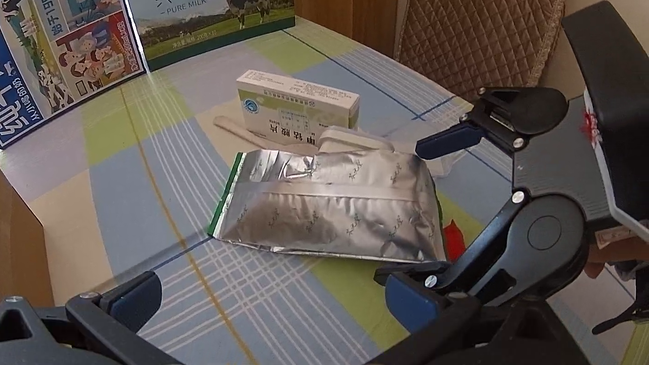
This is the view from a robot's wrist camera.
> If the robot picked up the cardboard box near (x=281, y=109), which way would it have to carry it in the image to reach the silver foil pouch near (x=368, y=205), down or up?
Options: up | down
down
> Is the silver foil pouch near (x=368, y=205) too wide for the jaws at an opening of 150 mm?
Options: Yes | No
No
